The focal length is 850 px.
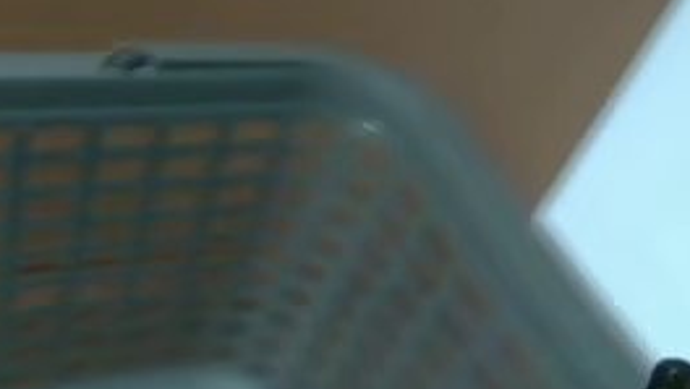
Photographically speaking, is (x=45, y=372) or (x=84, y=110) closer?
(x=84, y=110)

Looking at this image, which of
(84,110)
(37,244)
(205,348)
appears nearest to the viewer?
(84,110)

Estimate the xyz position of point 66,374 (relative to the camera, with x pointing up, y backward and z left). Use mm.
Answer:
(-112, -532, 174)

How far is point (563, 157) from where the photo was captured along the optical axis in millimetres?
848

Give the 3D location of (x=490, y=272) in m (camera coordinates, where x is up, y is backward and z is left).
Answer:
(-0.036, -0.414, -0.068)

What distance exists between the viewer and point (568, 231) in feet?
2.904

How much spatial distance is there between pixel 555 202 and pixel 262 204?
46.8 cm

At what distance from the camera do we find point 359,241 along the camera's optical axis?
0.496 metres

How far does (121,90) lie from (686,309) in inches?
22.36

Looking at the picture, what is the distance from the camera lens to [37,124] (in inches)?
15.74

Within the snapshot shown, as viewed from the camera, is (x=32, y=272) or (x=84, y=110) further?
(x=32, y=272)

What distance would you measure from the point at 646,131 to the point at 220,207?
0.459m

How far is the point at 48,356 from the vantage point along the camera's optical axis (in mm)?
514

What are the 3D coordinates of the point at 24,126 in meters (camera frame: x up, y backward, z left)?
(0.033, -0.398, 0.154)

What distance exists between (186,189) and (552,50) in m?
0.379

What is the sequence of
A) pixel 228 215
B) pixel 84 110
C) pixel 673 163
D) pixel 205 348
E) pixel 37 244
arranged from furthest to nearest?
pixel 673 163, pixel 205 348, pixel 228 215, pixel 37 244, pixel 84 110

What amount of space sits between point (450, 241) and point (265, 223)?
0.428 feet

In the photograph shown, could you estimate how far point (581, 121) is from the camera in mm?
816

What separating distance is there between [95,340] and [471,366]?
23.4cm

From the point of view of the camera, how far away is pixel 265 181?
19.54 inches

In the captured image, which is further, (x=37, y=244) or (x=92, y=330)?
(x=92, y=330)

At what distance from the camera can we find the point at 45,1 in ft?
1.546

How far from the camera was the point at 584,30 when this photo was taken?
71.8 cm
